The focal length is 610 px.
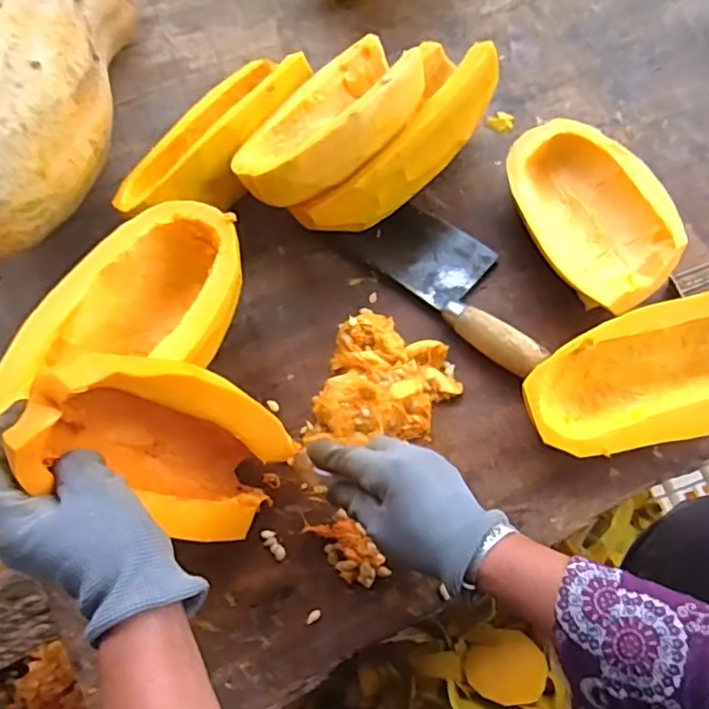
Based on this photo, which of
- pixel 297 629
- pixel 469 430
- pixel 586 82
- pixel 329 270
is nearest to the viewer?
pixel 297 629

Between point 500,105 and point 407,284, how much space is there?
0.221 m

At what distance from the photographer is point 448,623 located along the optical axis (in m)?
0.537

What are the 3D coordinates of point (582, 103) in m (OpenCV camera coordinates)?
(0.227, -0.240, 0.635)

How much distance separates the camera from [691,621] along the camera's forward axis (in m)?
0.299

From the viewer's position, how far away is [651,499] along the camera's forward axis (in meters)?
0.637

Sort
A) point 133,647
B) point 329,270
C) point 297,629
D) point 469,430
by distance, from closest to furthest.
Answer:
point 133,647 < point 297,629 < point 469,430 < point 329,270

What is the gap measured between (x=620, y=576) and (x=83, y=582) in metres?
0.293

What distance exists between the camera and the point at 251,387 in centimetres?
53.3

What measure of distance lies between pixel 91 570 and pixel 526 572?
238mm

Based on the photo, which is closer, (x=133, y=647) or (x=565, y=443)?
(x=133, y=647)

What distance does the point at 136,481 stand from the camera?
1.384 feet

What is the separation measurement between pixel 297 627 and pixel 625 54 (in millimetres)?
640

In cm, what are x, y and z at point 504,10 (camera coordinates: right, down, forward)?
(15.9, -34.8, 68.9)

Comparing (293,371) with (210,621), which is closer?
(210,621)

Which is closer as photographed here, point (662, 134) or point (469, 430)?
point (469, 430)

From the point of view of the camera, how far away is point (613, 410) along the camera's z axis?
1.595ft

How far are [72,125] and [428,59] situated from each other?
31.0cm

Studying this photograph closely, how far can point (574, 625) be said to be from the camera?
31.9 centimetres

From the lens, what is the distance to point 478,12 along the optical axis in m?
0.692

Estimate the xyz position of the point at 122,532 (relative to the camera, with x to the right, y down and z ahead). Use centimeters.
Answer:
(-12.1, 9.6, 32.1)

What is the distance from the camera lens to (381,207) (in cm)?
53.3

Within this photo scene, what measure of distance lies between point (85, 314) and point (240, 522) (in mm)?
203
